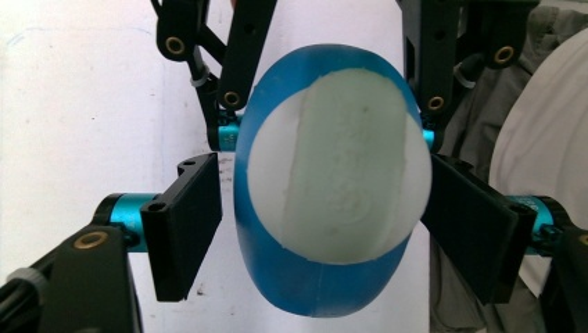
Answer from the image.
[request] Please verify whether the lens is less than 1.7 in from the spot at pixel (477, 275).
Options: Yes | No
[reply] No
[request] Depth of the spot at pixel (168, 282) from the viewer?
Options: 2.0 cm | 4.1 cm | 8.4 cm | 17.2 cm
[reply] 8.4 cm
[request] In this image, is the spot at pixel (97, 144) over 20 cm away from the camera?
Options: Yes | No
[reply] Yes
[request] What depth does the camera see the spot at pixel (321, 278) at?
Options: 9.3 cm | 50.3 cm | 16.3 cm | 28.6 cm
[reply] 9.3 cm
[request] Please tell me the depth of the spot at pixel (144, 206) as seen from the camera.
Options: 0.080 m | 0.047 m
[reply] 0.080 m
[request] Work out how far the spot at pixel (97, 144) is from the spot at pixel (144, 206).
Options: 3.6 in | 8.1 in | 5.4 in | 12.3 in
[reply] 12.3 in
